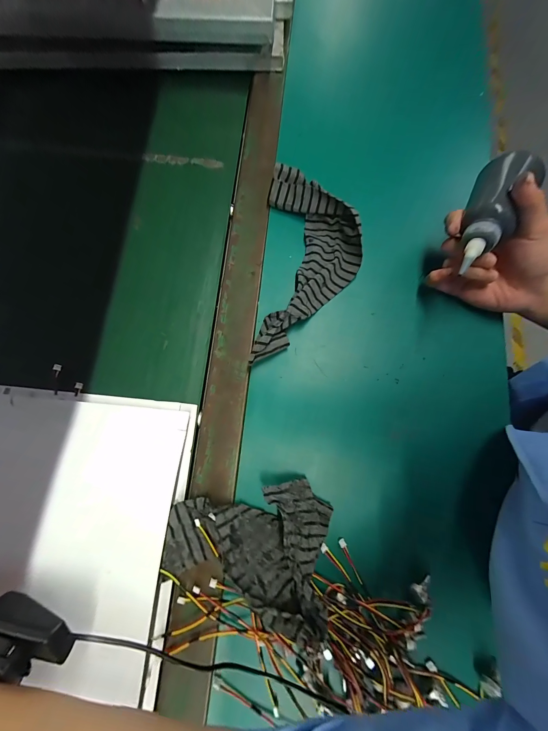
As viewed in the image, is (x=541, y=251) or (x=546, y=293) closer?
(x=541, y=251)

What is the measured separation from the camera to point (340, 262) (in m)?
0.352

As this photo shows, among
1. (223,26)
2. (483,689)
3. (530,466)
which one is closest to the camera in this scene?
(530,466)

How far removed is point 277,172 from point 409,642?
534mm

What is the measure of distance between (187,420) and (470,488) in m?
0.342

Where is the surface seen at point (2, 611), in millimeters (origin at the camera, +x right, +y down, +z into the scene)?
(-203, 184, 206)

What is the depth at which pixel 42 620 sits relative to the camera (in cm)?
20.1

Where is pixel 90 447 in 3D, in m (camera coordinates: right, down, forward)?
(-0.203, 0.090, 0.304)

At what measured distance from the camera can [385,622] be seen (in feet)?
0.855

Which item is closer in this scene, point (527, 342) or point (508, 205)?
point (508, 205)

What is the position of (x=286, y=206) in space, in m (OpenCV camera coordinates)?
(0.017, -0.211, 0.364)

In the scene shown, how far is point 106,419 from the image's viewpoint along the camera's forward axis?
31.2 centimetres

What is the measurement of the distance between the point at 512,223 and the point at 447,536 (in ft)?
1.103

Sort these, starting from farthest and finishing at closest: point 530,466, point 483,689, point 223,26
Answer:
1. point 223,26
2. point 483,689
3. point 530,466

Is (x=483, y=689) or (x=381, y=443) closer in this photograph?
(x=483, y=689)

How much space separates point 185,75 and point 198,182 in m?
0.181

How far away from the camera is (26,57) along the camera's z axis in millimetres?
416

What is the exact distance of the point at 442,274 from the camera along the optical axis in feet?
0.995

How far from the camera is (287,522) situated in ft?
0.829

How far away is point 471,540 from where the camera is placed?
0.303 m

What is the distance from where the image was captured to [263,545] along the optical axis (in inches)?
10.75

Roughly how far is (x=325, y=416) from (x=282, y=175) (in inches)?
16.87

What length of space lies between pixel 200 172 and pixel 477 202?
0.372 meters
